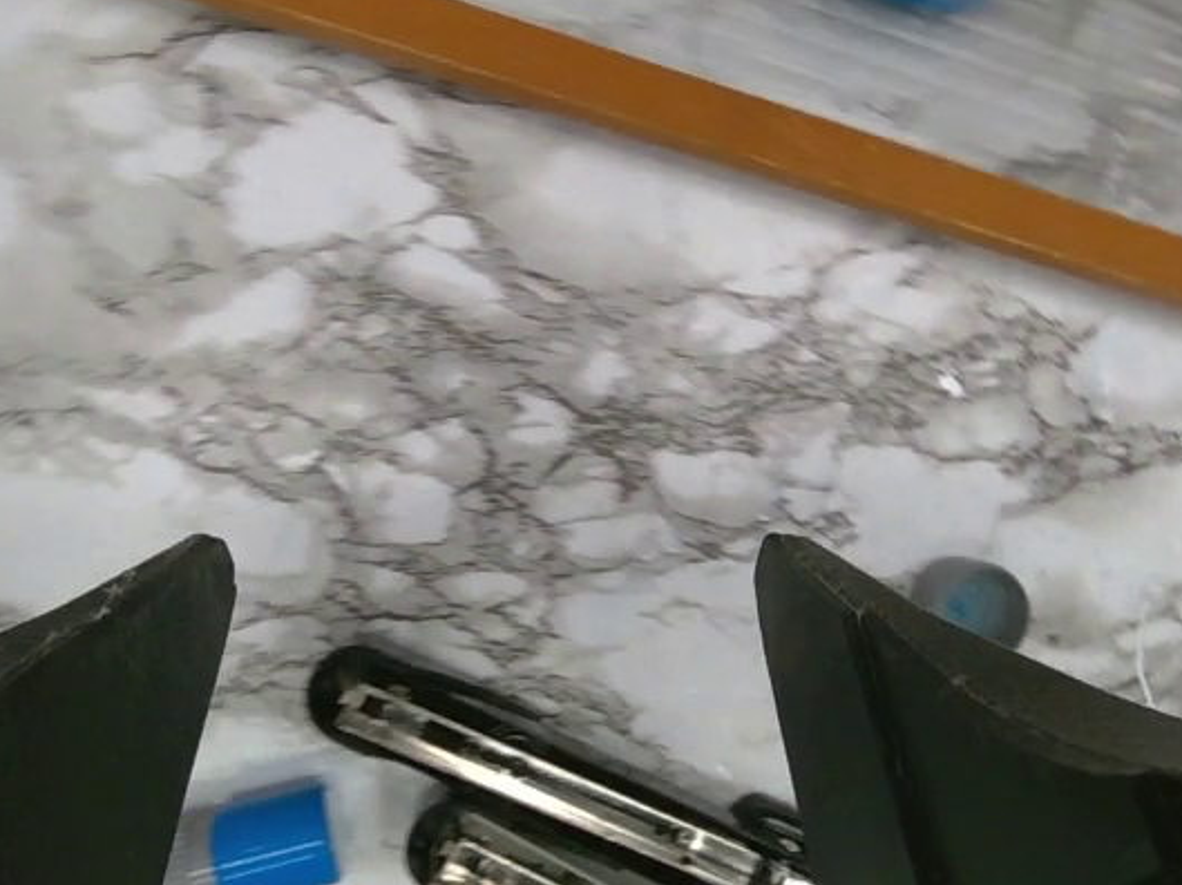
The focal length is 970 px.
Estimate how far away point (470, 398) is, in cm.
28.6
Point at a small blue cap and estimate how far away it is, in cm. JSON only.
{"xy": [275, 859], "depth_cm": 25.8}
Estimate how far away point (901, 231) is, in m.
0.303
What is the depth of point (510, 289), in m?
0.287
